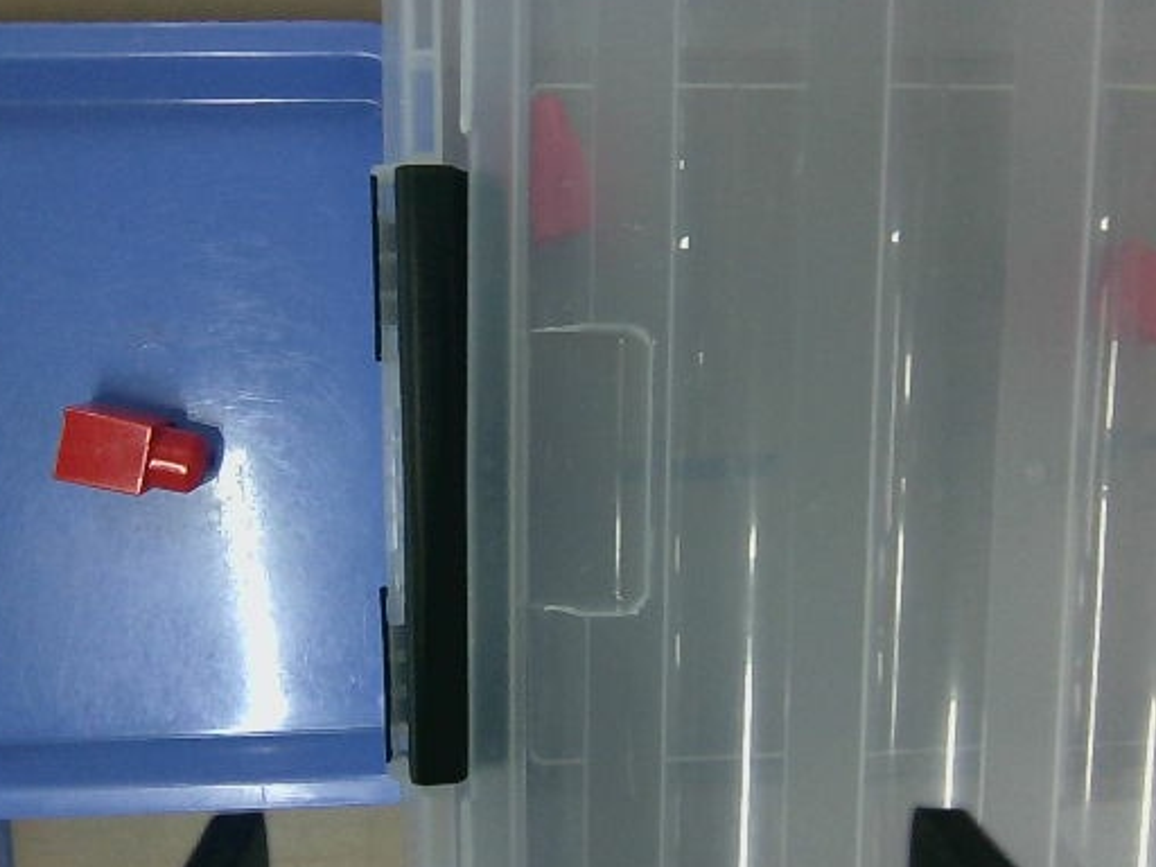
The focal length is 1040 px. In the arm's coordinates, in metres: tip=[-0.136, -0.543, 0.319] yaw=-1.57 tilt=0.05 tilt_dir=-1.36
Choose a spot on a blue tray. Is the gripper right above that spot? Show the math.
Blue tray: at (59, 215)
Where the gripper would land: (510, 505)
Gap right in the image ~ -0.194 m
Gap up in the image ~ 0.130 m
Image right, in the arm's axes = (cos(yaw), sin(yaw)) = (cos(-1.57), sin(-1.57)) = (0.001, -1.000)
Image up, in the arm's axes = (-sin(yaw), cos(yaw)) = (1.000, 0.001)
Move = gap right * image right + gap up * image up = -0.194 * (0.001, -1.000) + 0.130 * (1.000, 0.001) = (0.130, 0.194) m
Target = tip + move = (-0.136, -0.543) + (0.130, 0.194) = (-0.006, -0.349) m
Distance to move = sqrt(0.130**2 + 0.194**2) = 0.234 m
Lined up (within 0.02 m)? 0.234 >= 0.02, so no
